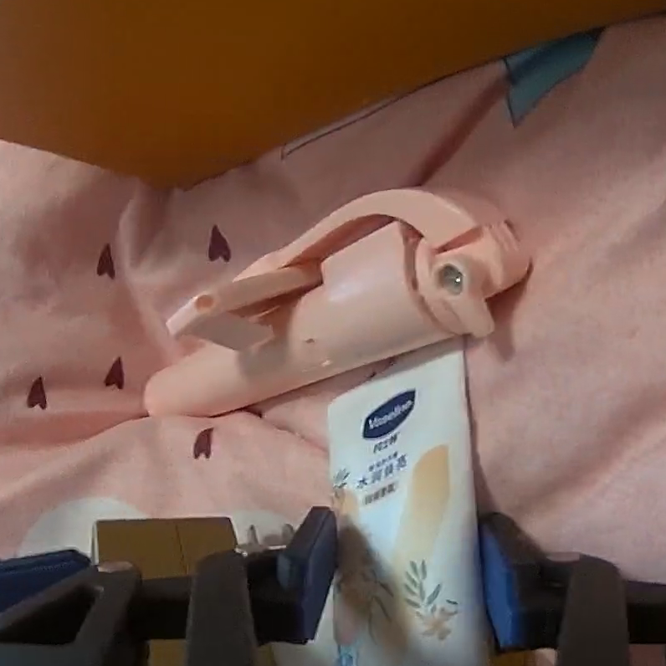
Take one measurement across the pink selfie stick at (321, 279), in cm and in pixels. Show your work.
Real size: about 4.0 cm
Opposite edges: (307, 230), (349, 371)
Apparent size = sqrt((349 - 307)^2 + (371 - 230)^2) = 147 px
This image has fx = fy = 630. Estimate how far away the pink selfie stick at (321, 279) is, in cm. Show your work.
Depth = focal length * real size / apparent size = 630 * 4.0 / 147 = 17.1 cm
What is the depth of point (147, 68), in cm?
15.7
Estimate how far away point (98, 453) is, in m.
0.234
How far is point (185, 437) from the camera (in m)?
0.222
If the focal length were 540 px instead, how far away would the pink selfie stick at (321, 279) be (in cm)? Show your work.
Depth = focal length * real size / apparent size = 540 * 4.0 / 147 = 14.7 cm
